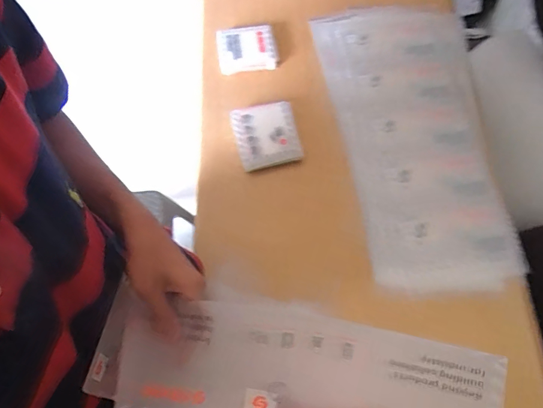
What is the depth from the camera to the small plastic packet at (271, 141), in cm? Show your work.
Opposite edges: (235, 142), (296, 128)
Actual span across the view ≈ 12.6 cm
Span in pixels = √((296 - 235)² + (142 - 128)²) = 63 px
Focal length ≈ 380 px
Depth = focal length × actual span / span in pixels = 380 × 12.6 / 63 = 76.0 cm
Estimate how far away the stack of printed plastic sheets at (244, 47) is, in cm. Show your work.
Opposite edges: (217, 54), (277, 46)
Actual span across the view ≈ 13.1 cm
Span in pixels = √((277 - 217)² + (54 - 46)²) = 61 px
Depth = focal length × actual span / span in pixels = 380 × 13.1 / 61 = 81.6 cm
